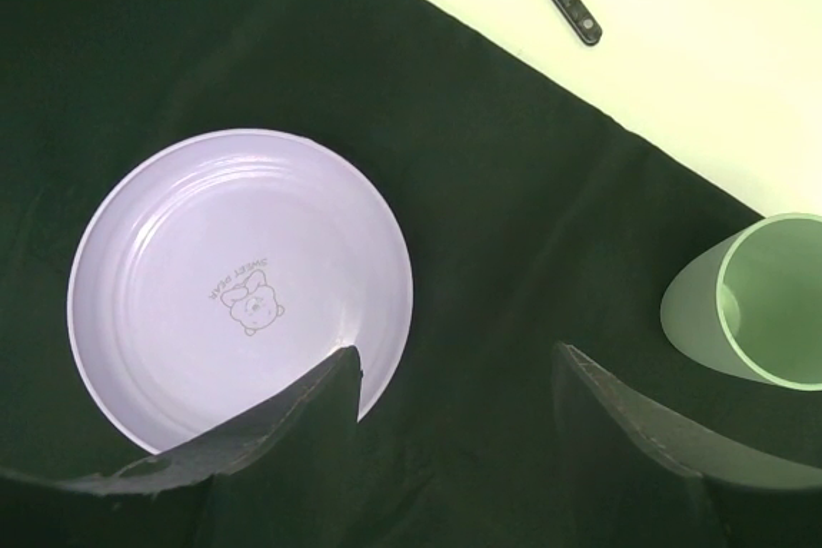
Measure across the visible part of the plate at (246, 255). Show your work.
True size ≈ 19.5 cm
Opposite edges: (68, 311), (408, 255)
Apparent size = √((408 - 68)² + (311 - 255)²) = 345 px
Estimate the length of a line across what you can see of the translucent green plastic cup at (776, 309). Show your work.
True size ≈ 7.7 cm
Opposite edges: (762, 380), (797, 214)
Apparent size = √((797 - 762)² + (380 - 214)²) = 170 px
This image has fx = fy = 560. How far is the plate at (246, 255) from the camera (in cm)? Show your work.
Distance from the camera = focal length · true size / apparent size = 560 · 19.5 / 345 = 31.7 cm
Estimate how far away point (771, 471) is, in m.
0.067
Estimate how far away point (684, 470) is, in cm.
6.9
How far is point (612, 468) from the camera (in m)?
0.091
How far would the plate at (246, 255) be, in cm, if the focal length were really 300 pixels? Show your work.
Distance from the camera = focal length · true size / apparent size = 300 · 19.5 / 345 = 17.0 cm
